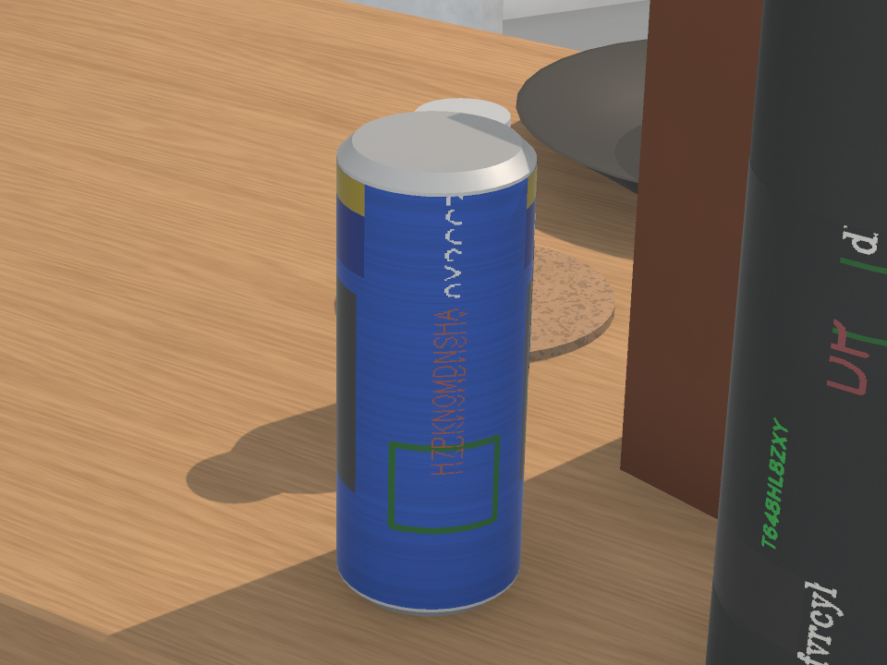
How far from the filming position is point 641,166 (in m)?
0.654

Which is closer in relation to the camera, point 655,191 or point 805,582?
point 805,582

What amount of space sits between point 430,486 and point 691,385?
0.346 feet

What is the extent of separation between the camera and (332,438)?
714 mm

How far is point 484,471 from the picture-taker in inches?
23.71

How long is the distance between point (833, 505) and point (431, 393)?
122mm

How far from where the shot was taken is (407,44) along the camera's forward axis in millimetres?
1070

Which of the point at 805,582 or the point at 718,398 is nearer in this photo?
the point at 805,582

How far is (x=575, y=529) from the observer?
2.186ft

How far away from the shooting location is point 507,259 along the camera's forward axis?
57.8cm

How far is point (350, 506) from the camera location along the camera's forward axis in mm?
615

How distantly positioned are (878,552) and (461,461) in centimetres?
12.9

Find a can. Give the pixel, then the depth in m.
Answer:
(432,358), 0.582 m

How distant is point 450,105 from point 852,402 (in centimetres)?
23.3

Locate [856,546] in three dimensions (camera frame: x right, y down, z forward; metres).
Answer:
(0.096, 0.050, 0.514)

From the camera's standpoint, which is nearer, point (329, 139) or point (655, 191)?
point (655, 191)

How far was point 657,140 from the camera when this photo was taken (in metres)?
0.647

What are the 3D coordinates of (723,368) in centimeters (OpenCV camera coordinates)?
(8.3, 1.1, 65.3)
